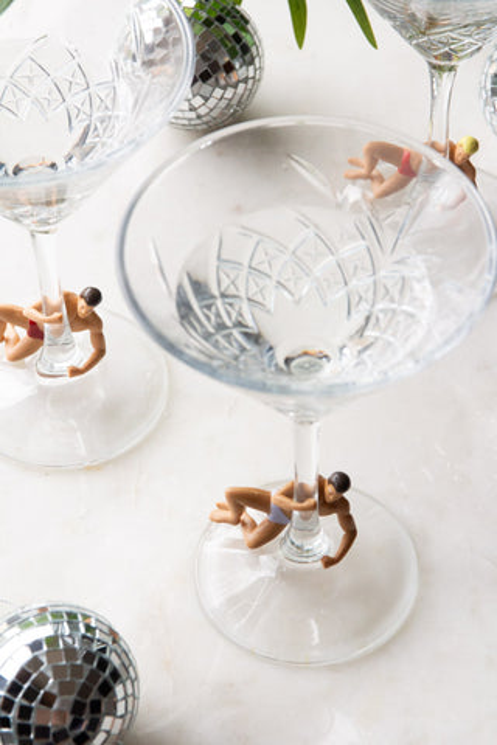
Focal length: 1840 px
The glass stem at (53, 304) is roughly 8 mm across.
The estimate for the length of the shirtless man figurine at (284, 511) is 43 mm.
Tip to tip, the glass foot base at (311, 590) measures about 70 mm.
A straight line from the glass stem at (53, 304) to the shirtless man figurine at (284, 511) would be 114 mm long.
